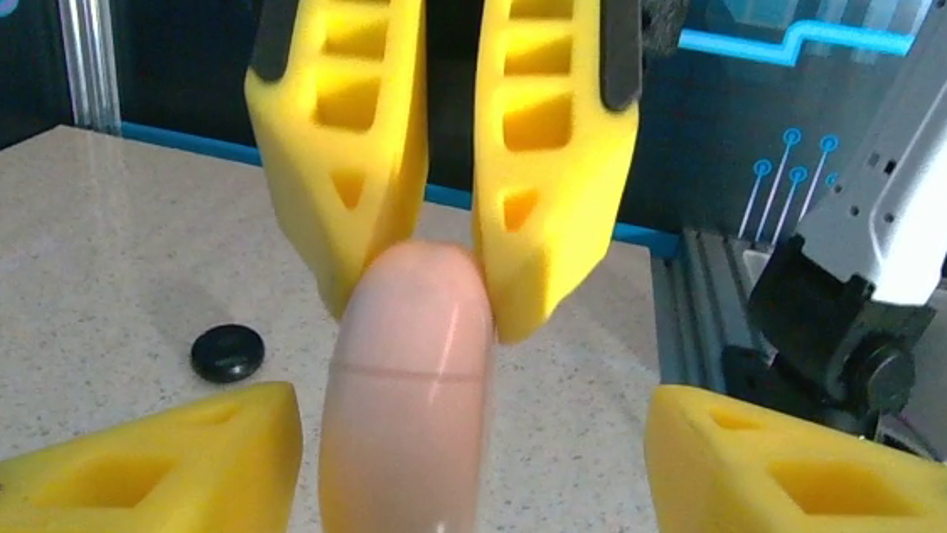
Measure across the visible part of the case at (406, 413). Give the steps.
True size ≈ 2.0 cm
Opposite edges: (323, 405), (488, 421)
Size in pixels = √((488 - 323)² + (421 - 405)²) = 166 px
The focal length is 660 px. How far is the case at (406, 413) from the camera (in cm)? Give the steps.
Depth = focal length · true size / size in pixels = 660 · 2.0 / 166 = 8.0 cm
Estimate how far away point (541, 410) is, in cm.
45.3
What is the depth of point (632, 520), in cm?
38.0
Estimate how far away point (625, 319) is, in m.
0.56
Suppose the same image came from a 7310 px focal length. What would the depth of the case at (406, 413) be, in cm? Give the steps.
Depth = focal length · true size / size in pixels = 7310 · 2.0 / 166 = 88.1 cm
